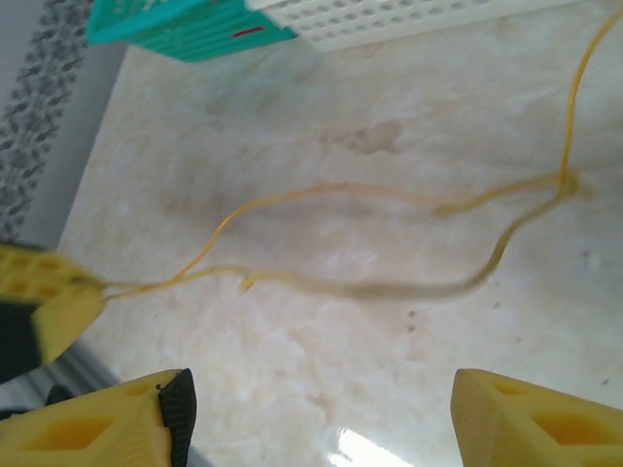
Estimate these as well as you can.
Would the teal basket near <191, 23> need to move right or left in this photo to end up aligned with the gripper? right
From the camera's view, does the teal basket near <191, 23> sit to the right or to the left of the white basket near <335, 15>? left
